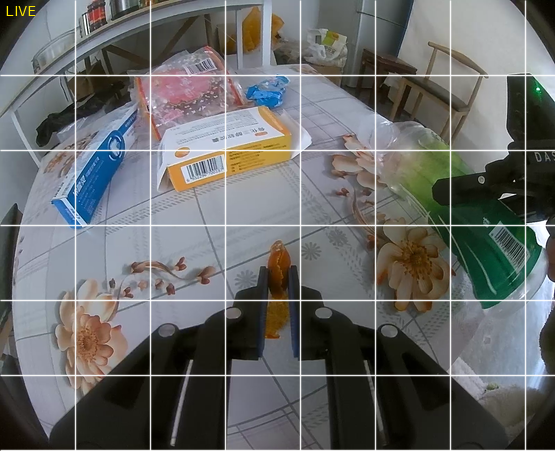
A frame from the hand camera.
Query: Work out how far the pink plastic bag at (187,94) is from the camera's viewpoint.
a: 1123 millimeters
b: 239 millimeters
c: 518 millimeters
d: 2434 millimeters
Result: b
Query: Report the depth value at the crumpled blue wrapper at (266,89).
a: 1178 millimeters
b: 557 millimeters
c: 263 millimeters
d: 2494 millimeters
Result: c
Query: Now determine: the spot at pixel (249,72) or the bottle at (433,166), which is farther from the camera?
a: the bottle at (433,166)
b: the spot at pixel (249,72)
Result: b
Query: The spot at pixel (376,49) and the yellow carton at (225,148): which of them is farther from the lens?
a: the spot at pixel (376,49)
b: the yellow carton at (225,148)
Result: a
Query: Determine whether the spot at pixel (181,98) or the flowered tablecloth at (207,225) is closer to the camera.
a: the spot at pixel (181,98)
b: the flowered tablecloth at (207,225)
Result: b
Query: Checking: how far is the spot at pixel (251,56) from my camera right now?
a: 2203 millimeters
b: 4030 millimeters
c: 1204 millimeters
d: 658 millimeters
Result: c
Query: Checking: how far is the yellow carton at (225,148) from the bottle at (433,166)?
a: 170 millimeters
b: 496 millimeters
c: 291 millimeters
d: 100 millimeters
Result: a
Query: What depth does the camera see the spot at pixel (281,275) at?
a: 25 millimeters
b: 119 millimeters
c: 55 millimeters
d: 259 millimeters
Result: b
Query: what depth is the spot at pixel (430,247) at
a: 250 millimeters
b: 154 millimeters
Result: b
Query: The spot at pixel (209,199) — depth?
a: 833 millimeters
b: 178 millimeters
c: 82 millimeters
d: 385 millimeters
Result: b
